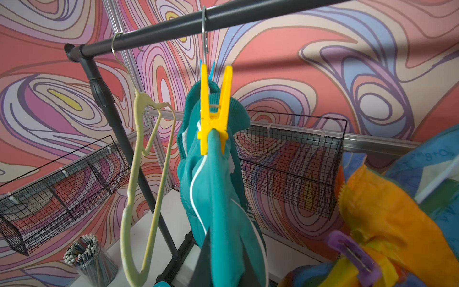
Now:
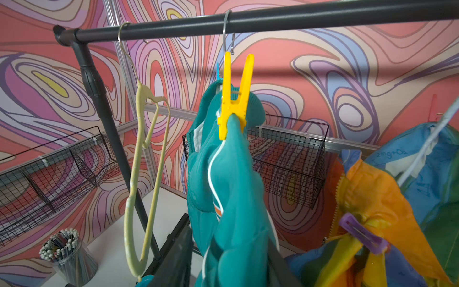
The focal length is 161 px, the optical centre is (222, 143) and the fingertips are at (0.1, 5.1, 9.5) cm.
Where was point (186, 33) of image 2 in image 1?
[171, 36]
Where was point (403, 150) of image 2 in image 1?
[450, 150]
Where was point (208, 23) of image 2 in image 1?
[189, 22]
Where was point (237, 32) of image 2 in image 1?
[223, 27]
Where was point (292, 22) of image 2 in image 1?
[279, 7]
